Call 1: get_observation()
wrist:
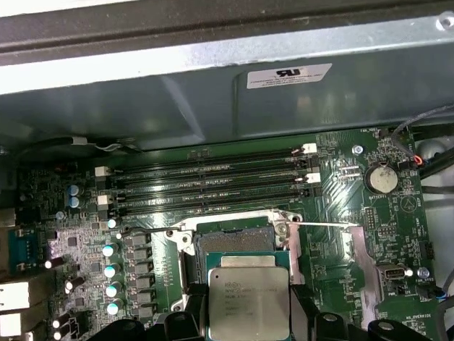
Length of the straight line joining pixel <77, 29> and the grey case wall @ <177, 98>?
5.3 cm.

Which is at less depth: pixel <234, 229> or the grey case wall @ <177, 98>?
The grey case wall @ <177, 98>.

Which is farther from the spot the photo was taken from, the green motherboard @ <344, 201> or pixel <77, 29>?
The green motherboard @ <344, 201>.

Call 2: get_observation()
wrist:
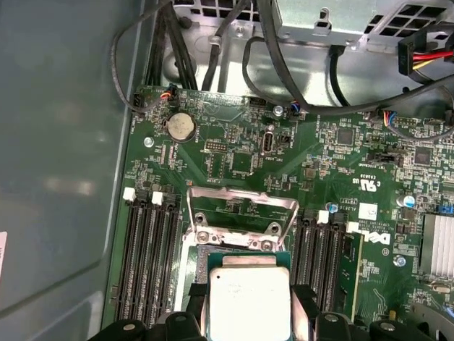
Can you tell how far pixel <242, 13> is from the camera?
22.0 cm.

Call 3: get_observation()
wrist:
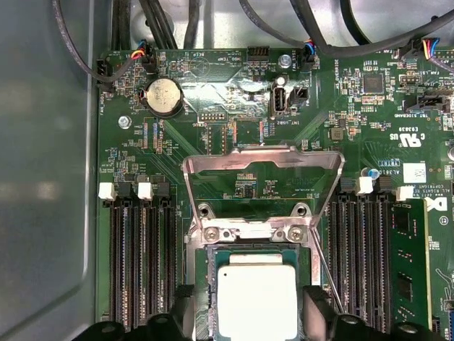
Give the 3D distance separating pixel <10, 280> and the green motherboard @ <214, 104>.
12.5 cm.

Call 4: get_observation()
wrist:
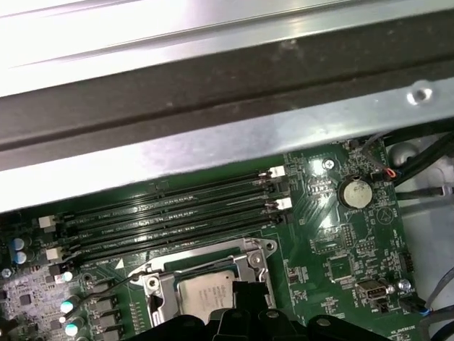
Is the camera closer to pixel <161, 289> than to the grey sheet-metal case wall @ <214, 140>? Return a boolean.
False

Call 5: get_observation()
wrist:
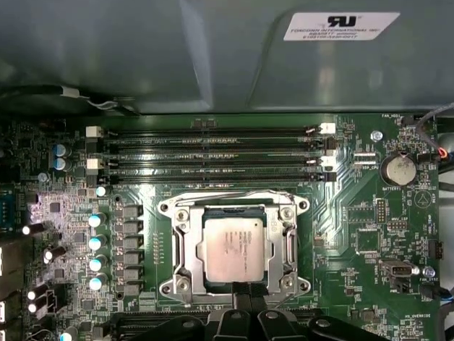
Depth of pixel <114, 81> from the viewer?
14.4 cm.

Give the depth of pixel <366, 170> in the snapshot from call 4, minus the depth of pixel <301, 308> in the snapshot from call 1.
8.3 cm.

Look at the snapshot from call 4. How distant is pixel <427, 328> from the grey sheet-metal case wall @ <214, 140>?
22.4 cm.

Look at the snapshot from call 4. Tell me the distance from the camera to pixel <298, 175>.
20.0 cm.

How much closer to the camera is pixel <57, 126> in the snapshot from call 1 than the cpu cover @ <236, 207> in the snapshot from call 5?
4.4 cm.

